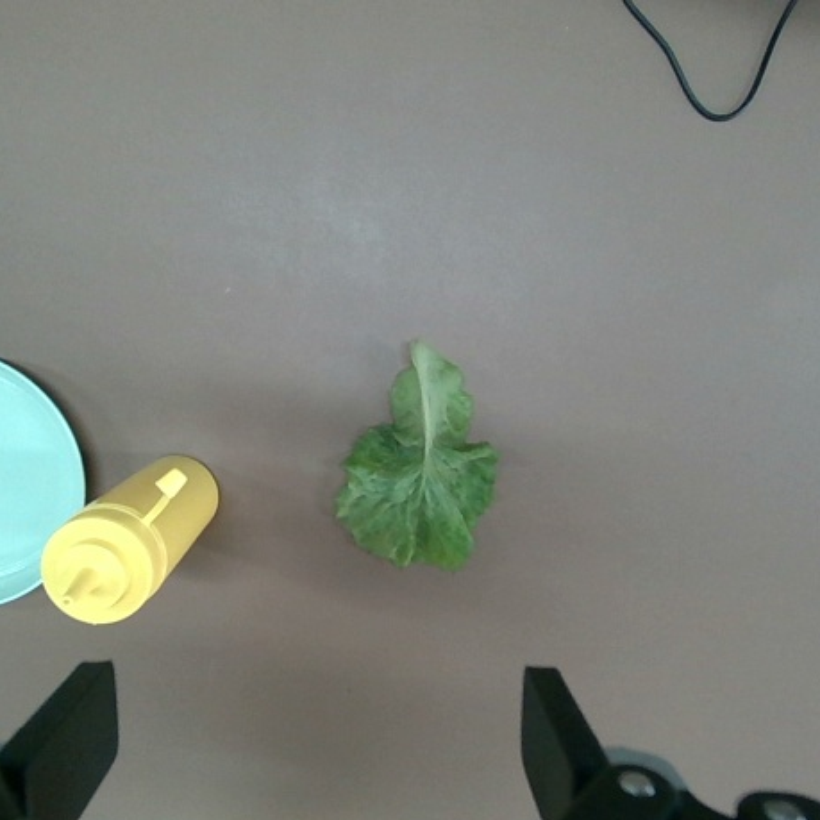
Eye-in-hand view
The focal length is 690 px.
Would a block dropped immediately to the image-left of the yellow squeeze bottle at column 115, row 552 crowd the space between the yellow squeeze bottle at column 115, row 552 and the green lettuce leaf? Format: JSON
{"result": "no"}
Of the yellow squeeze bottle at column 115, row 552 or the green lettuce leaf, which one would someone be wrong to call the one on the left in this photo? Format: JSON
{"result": "the green lettuce leaf"}
